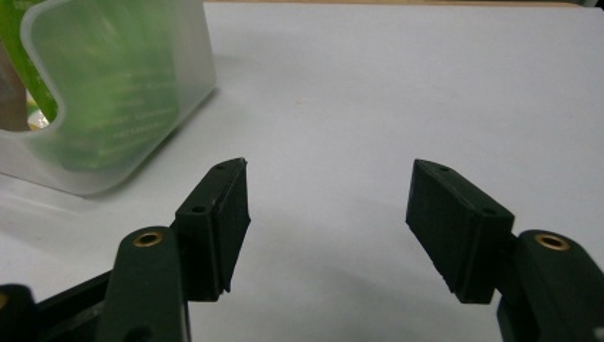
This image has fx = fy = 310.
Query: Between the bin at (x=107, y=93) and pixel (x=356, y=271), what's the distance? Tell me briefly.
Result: 14 centimetres or so.
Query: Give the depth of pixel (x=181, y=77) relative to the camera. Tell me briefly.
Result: 19 centimetres.
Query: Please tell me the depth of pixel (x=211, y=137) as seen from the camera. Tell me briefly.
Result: Somewhere near 20 centimetres.
